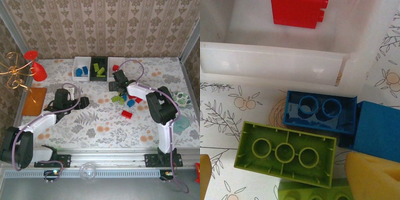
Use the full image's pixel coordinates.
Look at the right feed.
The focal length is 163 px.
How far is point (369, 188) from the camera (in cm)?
7.1
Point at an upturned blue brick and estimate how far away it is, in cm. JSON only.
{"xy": [321, 113], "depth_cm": 11.1}
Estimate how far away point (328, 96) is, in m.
0.114
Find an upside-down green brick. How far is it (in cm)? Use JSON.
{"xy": [285, 152], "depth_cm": 11.1}
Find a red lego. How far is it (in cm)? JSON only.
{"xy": [299, 13], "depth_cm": 12.9}
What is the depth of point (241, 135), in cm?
11.1
